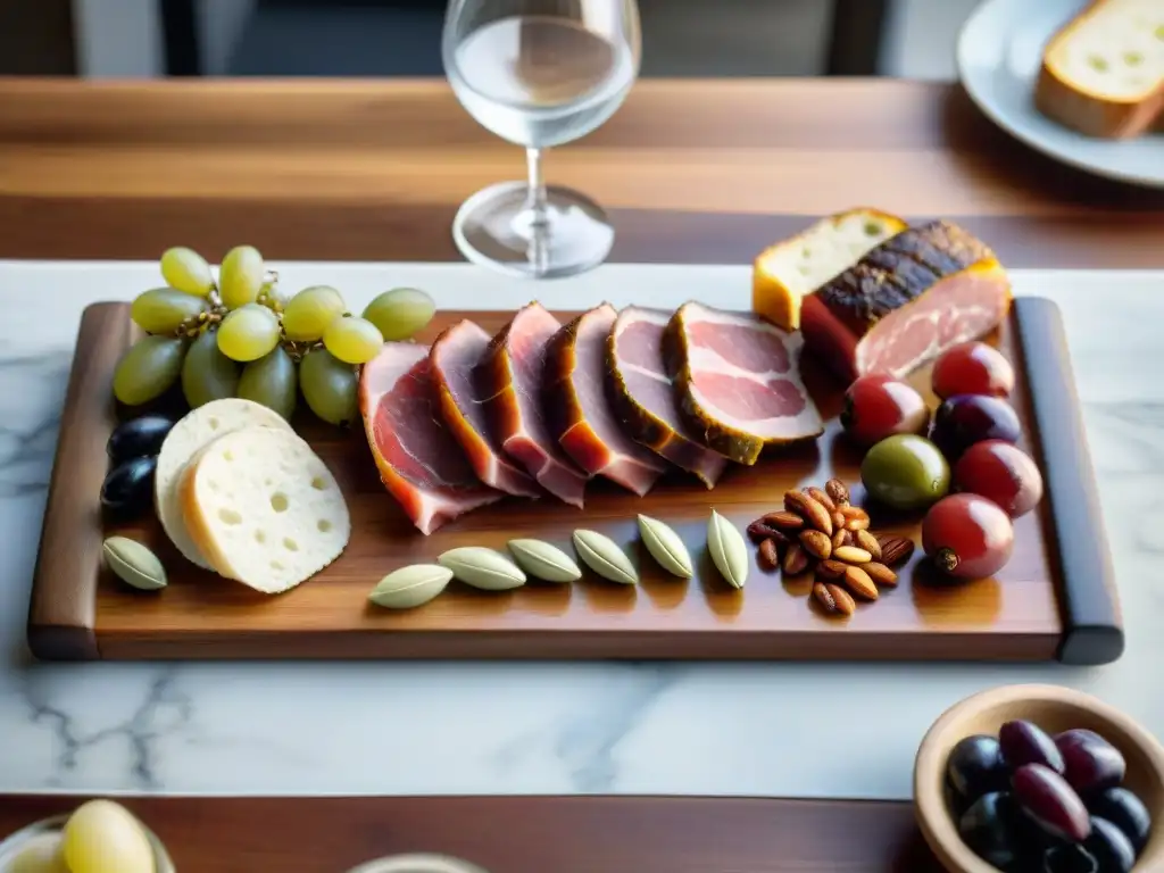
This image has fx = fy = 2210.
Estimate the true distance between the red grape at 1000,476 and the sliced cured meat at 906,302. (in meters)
0.081 meters
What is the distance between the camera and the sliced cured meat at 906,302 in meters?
0.778 meters
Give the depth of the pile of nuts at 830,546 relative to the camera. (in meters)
0.717 meters
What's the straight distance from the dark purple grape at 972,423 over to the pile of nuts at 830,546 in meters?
0.074 meters
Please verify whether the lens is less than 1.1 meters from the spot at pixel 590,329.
yes
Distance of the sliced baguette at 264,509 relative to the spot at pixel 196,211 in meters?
0.203 meters
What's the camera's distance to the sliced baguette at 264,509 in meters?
0.718 meters
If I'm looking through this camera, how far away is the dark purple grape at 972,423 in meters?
0.751 meters
